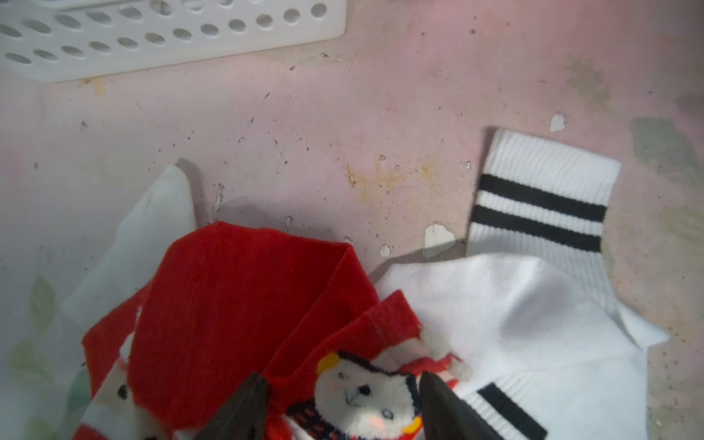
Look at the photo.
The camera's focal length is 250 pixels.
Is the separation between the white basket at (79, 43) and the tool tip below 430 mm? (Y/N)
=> Y
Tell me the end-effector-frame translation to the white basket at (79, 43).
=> 133 mm left, 113 mm up, 90 mm forward
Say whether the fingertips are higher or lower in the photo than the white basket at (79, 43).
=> lower
